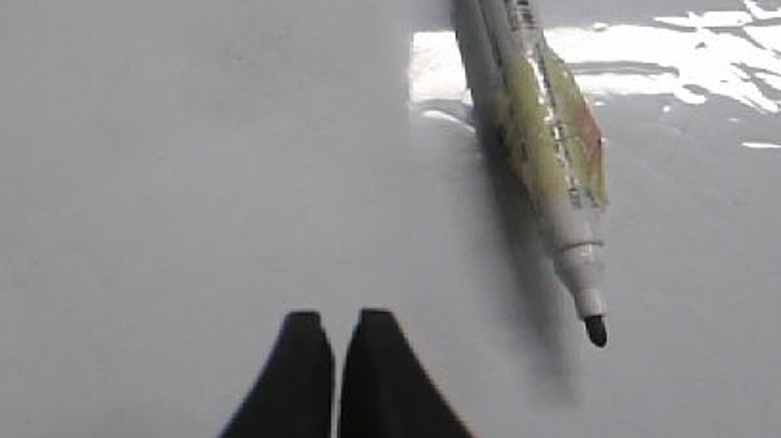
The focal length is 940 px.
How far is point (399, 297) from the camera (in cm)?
27.1
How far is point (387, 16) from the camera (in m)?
0.31
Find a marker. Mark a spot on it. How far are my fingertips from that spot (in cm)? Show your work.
Where the fingertips would meet: at (334, 379), depth ≈ 11.6 cm
Marker: at (548, 129), depth ≈ 26.3 cm
Ahead = object depth − fingertip depth = 26.3 − 11.6 = 14.7 cm
Right of the fingertips ≈ 5.9 cm
Down from the fingertips ≈ -2.8 cm
Distance = √(ahead² + right² + down²) = √(14.7² + 5.9² + (-2.8)²) = 16.1 cm
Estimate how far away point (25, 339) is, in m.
0.27
